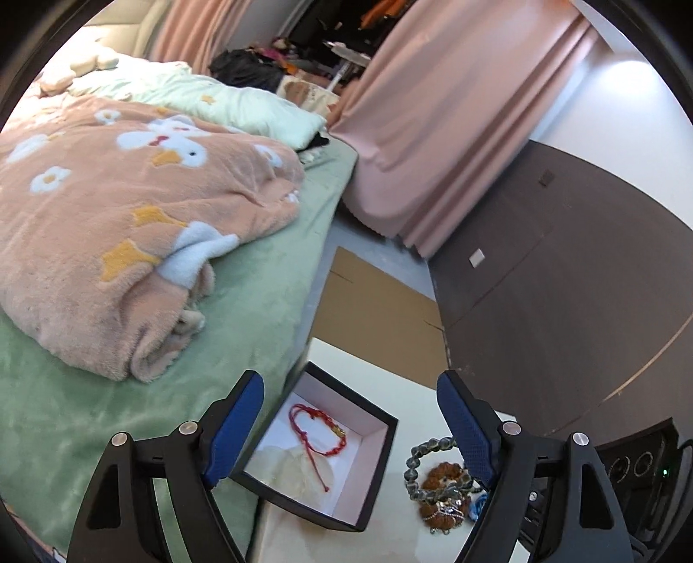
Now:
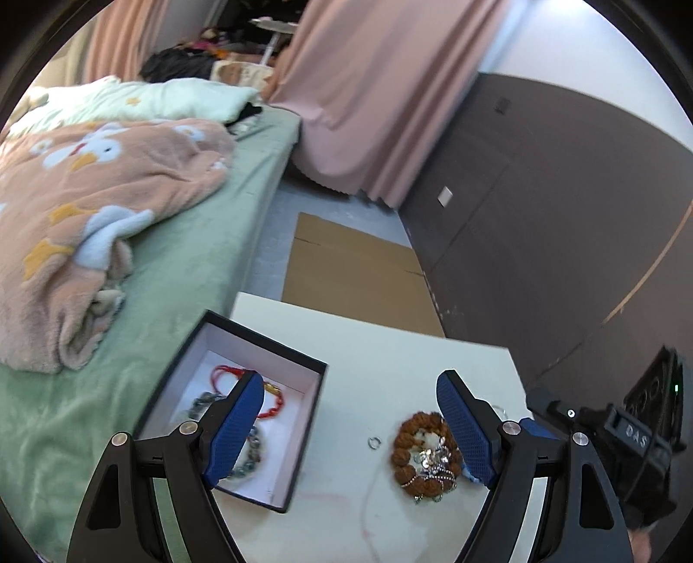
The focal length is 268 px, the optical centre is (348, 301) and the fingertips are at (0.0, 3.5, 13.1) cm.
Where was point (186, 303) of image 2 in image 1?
[264, 338]
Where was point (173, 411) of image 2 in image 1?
[255, 441]
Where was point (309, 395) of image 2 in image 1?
[373, 440]
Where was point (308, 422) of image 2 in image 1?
[382, 463]
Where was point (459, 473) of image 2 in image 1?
[467, 514]
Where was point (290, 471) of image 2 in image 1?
[363, 499]
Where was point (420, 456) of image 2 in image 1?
[440, 497]
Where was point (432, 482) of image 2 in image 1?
[448, 518]
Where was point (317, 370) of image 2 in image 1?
[386, 421]
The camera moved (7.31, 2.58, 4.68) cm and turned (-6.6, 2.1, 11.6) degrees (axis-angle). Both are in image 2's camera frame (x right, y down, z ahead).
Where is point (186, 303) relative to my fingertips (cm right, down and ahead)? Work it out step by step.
Match in image 1: (264, 338)
Lens distortion: too large to triangulate
Estimated depth ~ 24.4 cm
Right of the camera ~ -17.1 cm
Down from the camera ~ 0.3 cm
Offset = (right, down, depth) - fingertips = (-17.1, 0.3, 24.4) - (0.0, 3.5, 13.1) = (-17.1, -3.2, 11.3) cm
Would closing now pinch that exact spot? no
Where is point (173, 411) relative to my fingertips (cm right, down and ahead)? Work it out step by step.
Match in image 1: (255, 441)
Lens distortion: too large to triangulate
Estimated depth ~ 16.5 cm
Right of the camera ~ -13.9 cm
Down from the camera ~ 8.8 cm
Offset = (right, down, depth) - fingertips = (-13.9, 8.8, 16.5) - (0.0, 3.5, 13.1) = (-13.9, 5.3, 3.4) cm
Would closing now pinch that exact spot? no
